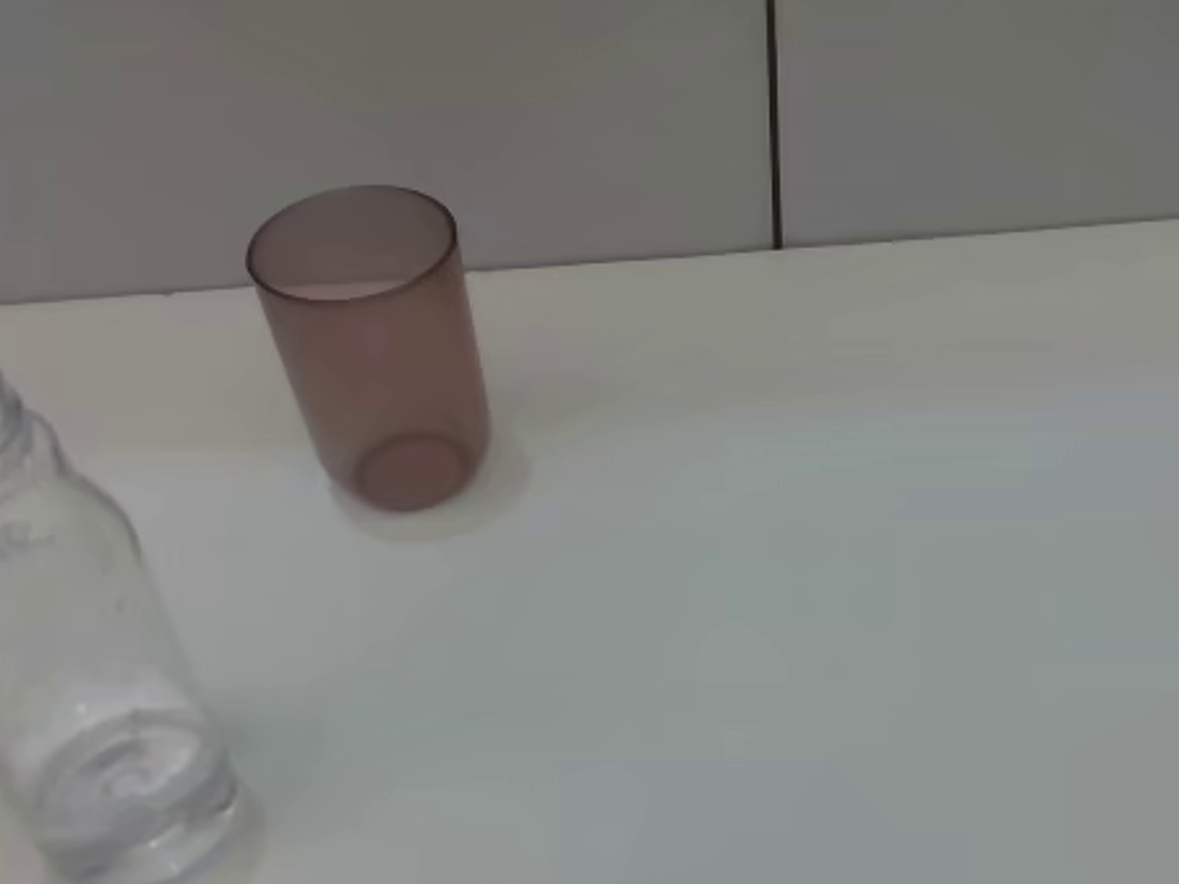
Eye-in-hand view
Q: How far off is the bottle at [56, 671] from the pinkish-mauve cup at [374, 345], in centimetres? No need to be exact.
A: Around 18 centimeters
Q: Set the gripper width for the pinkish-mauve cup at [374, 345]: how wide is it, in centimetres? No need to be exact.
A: Around 7 centimeters
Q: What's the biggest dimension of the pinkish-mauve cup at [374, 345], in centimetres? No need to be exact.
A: Around 12 centimeters
